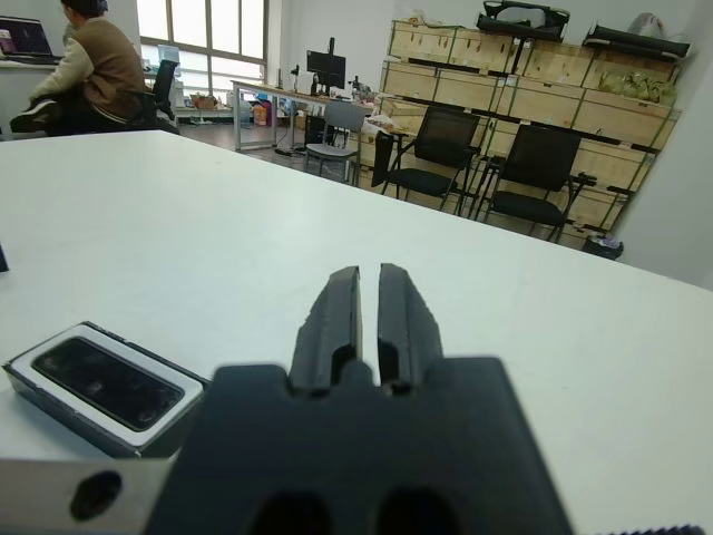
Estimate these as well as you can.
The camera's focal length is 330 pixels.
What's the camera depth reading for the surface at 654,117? Approx. 7.4 feet
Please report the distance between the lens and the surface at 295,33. Approx. 13.2 feet
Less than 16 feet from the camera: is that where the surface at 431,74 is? Yes
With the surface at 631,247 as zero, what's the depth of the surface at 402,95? Approx. 1.9 feet
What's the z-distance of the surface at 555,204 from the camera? Approx. 8.3 feet
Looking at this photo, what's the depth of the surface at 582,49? Approx. 8.0 feet
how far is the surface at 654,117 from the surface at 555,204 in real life Approx. 2.8 feet
